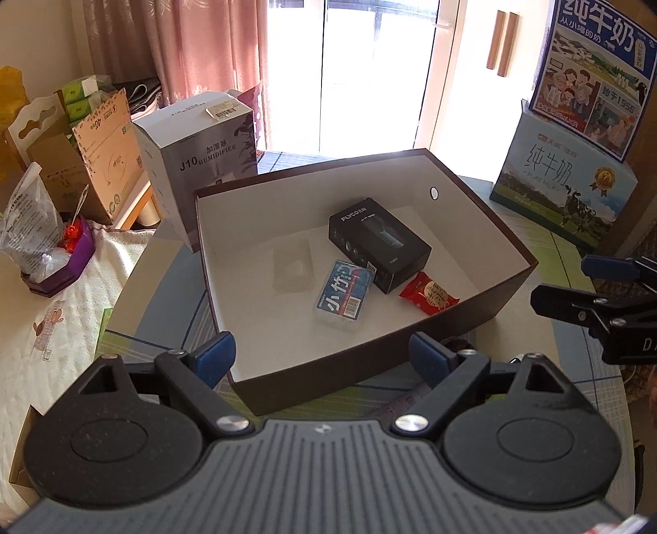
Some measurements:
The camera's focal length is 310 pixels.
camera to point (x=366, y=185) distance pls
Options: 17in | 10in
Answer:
17in
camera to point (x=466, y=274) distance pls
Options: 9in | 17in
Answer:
17in
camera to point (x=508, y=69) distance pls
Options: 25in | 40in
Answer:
25in
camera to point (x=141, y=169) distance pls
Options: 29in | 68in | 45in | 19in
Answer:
45in
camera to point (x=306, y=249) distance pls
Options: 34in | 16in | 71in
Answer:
16in
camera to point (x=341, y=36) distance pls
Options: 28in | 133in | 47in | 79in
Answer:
47in
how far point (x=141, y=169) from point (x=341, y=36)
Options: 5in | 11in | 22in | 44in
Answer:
44in
